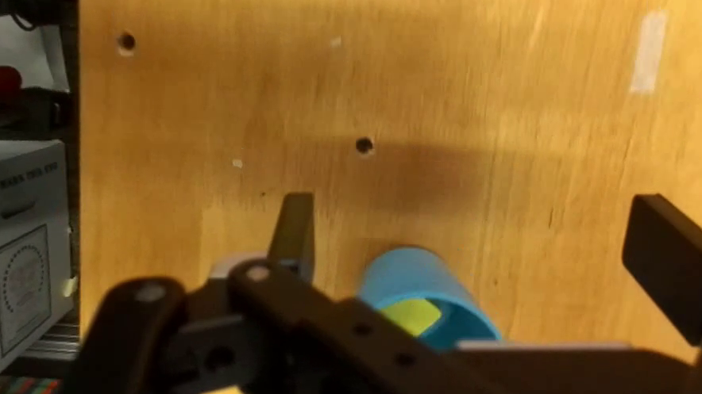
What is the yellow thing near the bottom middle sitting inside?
A blue cup
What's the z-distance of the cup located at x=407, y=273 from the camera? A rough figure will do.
Approximately 26 cm.
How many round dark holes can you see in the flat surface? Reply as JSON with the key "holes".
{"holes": 2}
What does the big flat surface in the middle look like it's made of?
Wood
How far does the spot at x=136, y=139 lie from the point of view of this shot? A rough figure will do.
Approximately 31 cm.
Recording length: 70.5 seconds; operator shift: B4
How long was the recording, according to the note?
70.5 seconds
